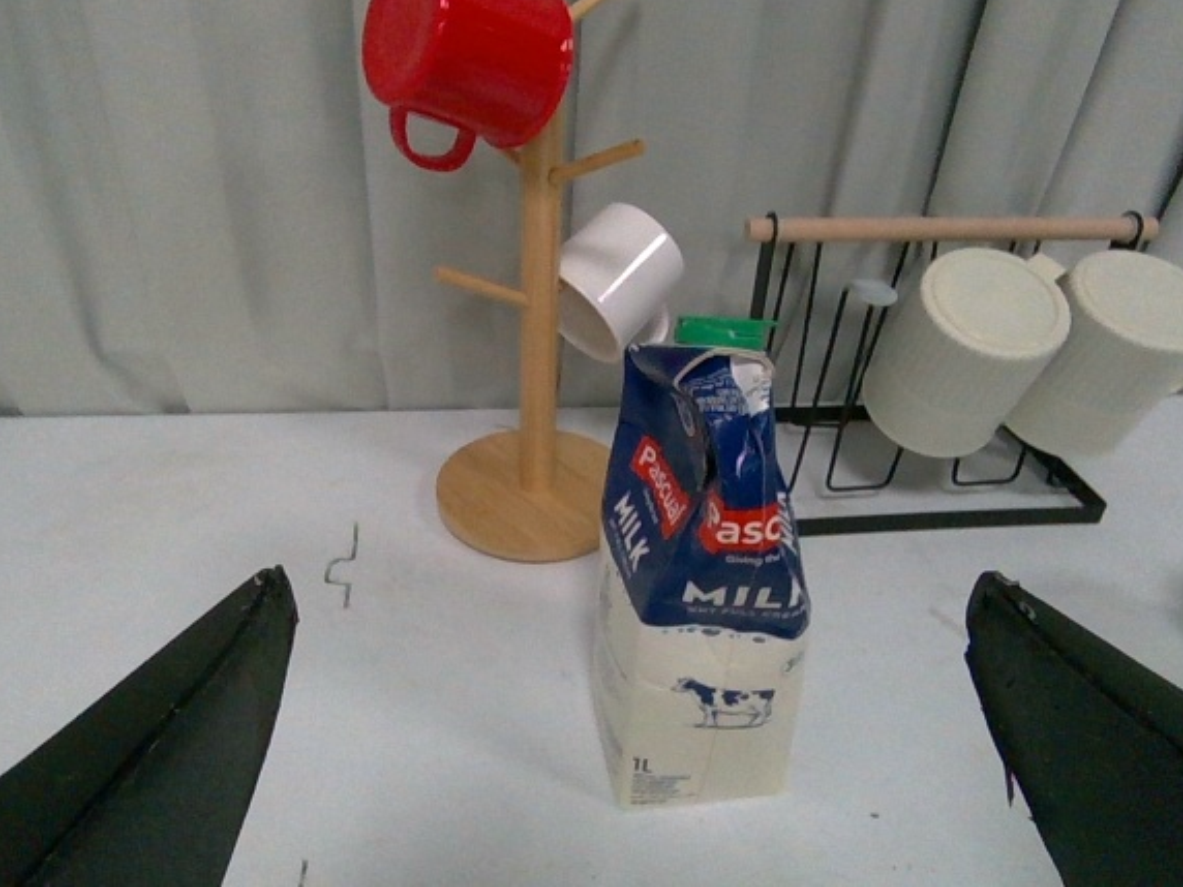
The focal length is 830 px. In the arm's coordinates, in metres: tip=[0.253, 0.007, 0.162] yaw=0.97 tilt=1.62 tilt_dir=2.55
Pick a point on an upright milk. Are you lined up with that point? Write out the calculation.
Upright milk: pixel (700, 575)
Going straight down, the gripper lands: below the picture
Gap right in the picture ~ 0.051 m
Gap up in the picture ~ 0.144 m
Picture right, in the arm's axes = (cos(yaw), sin(yaw)) = (cos(0.97), sin(0.97)) = (0.565, 0.825)
Picture up, in the arm's axes = (-sin(yaw), cos(yaw)) = (-0.825, 0.565)
Move = gap right * picture right + gap up * picture up = 0.051 * (0.565, 0.825) + 0.144 * (-0.825, 0.565) = (-0.090, 0.123) m
New position = tip + move = (0.253, 0.007) + (-0.090, 0.123) = (0.163, 0.130) m
Distance to move = sqrt((-0.090)**2 + 0.123**2) = 0.152 m
Lined up (within 0.02 m)? 0.152 >= 0.02, so no
